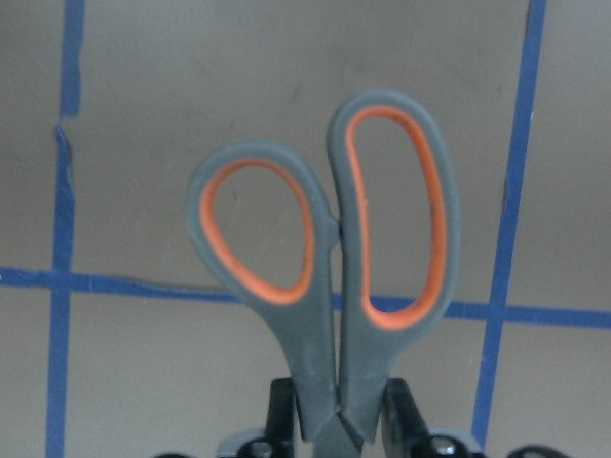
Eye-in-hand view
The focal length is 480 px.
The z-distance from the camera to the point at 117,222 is 249 millimeters.
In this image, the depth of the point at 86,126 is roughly 244 millimeters.
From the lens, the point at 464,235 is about 265 millimeters away.
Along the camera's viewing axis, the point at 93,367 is 255 millimeters out.
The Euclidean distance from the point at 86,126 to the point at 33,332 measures 112 millimeters.
